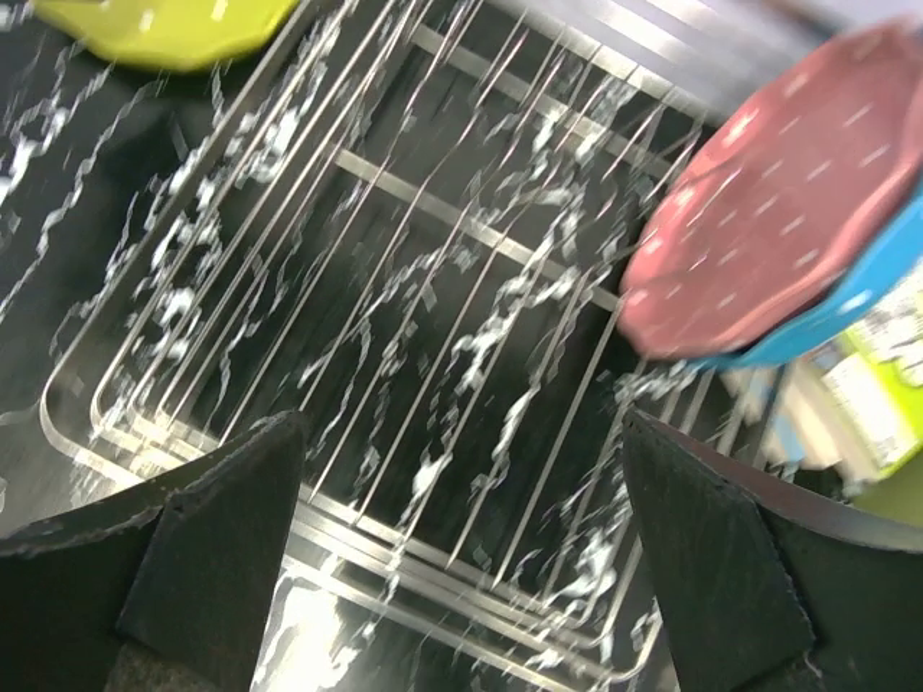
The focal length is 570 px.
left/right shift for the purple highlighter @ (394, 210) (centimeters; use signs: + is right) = not visible
